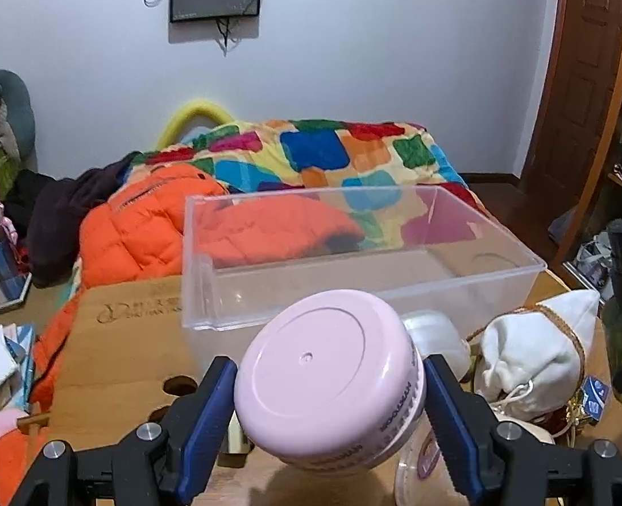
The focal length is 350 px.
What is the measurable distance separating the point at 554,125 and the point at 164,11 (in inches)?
93.40

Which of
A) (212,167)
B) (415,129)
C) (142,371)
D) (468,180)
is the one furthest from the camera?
(468,180)

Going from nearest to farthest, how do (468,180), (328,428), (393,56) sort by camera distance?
1. (328,428)
2. (393,56)
3. (468,180)

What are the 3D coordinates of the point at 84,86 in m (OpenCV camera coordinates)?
(-1.082, -0.801, 1.264)

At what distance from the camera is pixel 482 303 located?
0.224m

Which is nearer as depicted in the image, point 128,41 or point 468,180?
point 128,41

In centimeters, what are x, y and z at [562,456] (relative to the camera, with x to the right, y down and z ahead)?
(6.2, 5.0, 5.9)

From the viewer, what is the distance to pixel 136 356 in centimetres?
23.2

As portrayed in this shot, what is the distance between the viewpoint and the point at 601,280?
1.172m

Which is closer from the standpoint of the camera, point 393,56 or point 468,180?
point 393,56

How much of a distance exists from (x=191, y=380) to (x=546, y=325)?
9.19 inches

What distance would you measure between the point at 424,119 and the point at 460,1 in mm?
788

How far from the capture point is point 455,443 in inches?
2.93

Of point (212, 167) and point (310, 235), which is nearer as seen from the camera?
point (310, 235)

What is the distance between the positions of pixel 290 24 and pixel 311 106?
17.95 inches

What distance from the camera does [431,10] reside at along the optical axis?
148.7 cm

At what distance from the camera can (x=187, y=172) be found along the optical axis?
1.633 ft

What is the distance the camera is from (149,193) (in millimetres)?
441

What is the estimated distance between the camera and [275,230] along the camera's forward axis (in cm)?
32.5

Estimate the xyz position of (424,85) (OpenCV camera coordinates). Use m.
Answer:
(0.636, -0.971, 1.763)

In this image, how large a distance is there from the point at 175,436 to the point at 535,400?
184 mm

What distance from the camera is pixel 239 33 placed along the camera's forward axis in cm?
137.4

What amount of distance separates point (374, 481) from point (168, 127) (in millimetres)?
1716
